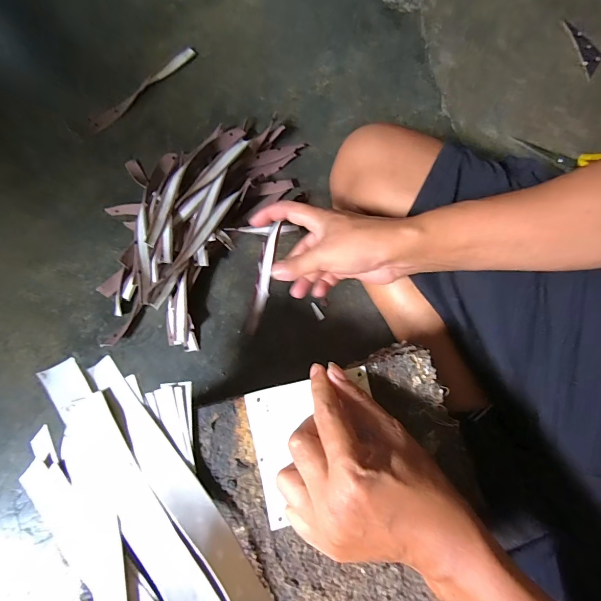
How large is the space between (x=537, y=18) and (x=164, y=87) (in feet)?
2.25

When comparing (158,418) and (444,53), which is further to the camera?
(444,53)

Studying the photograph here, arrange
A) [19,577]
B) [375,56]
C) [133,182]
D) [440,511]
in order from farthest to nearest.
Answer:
[375,56] > [133,182] > [19,577] > [440,511]

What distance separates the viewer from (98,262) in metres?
0.49

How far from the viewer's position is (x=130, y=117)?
0.54 metres

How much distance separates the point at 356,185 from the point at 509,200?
0.532 ft

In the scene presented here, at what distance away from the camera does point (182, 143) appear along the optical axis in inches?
21.36

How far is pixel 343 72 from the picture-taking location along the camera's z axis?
573 millimetres

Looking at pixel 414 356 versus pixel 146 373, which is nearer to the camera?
pixel 414 356

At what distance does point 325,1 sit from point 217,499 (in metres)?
0.79

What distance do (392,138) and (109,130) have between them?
439 millimetres

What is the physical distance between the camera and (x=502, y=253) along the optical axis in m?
0.30

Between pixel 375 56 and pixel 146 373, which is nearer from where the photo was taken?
pixel 146 373

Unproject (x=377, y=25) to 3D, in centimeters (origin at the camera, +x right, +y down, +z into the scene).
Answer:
(13.7, -49.1, 60.8)

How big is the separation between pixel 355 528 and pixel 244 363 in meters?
0.27

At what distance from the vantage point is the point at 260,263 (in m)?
0.42

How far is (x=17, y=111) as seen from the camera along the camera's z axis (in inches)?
20.77

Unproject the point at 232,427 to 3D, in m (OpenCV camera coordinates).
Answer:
(-0.054, 0.102, 0.273)

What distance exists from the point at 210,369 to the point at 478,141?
547 millimetres

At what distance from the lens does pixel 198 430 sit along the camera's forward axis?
0.893ft

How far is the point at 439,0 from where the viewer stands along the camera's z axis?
2.049 feet

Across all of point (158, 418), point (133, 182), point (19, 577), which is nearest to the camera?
point (158, 418)

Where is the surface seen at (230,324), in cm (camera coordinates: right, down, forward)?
(-9.6, 3.3, 46.8)
